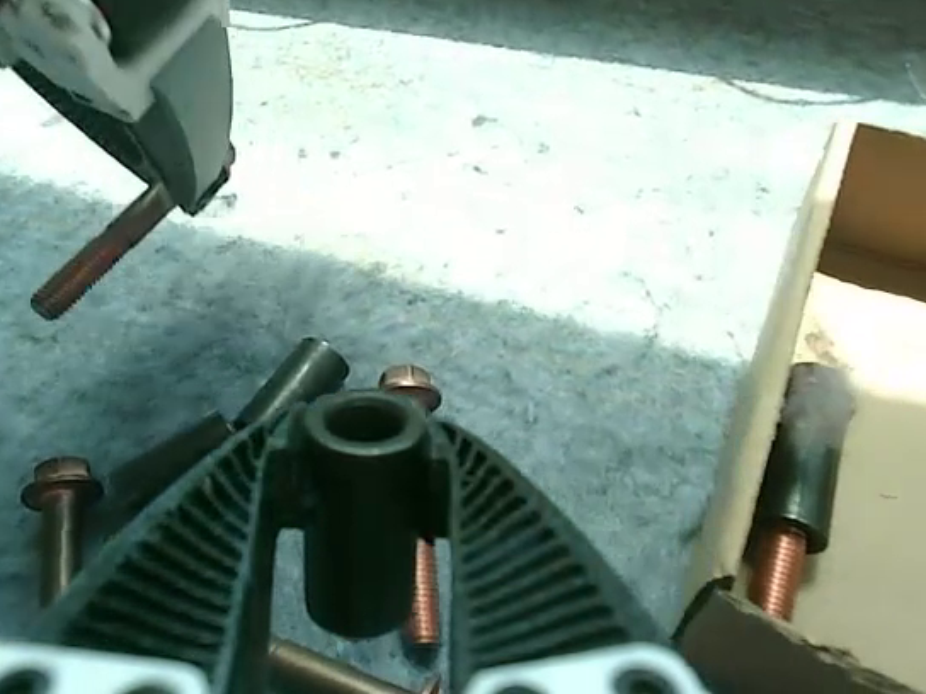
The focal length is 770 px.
1. Figure out whether the black sleeve or the raised bolt is nearer the camera.
the black sleeve
2. Could you tell me how far apart the black sleeve at (x=360, y=499) and the raised bolt at (x=114, y=257) really are? Spell it out.
thirteen centimetres
3. Give your best guess for how wide the black sleeve is. Spell it out.
two centimetres
